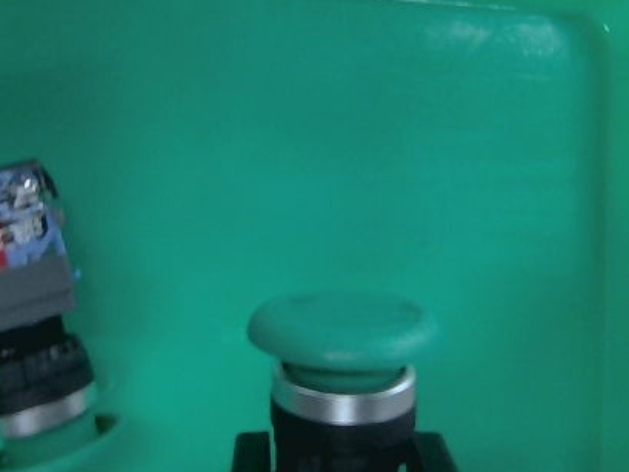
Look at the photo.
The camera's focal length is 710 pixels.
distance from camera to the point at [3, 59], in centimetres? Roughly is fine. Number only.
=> 20
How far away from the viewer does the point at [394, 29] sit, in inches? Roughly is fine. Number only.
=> 9
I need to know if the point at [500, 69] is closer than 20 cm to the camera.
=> nope
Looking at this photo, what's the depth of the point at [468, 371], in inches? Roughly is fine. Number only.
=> 10
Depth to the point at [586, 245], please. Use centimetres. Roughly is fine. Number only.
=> 27
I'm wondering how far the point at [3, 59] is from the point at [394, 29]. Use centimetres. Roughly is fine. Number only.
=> 12
